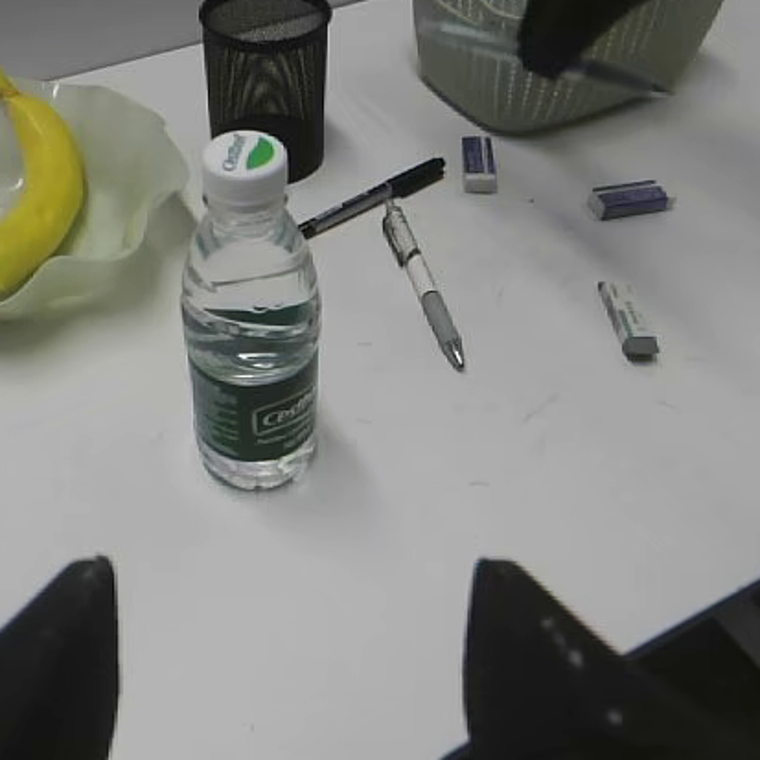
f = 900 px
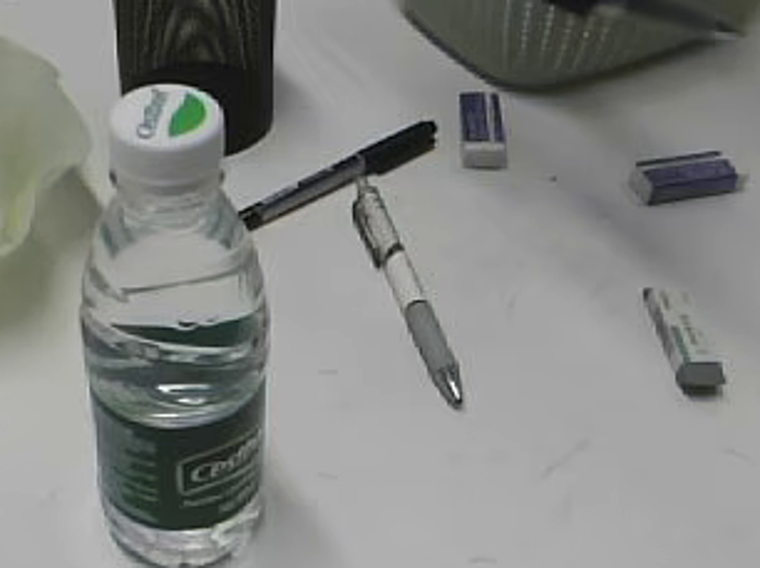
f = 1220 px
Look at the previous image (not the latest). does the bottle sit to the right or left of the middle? Left.
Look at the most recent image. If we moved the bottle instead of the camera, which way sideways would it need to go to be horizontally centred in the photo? Right.
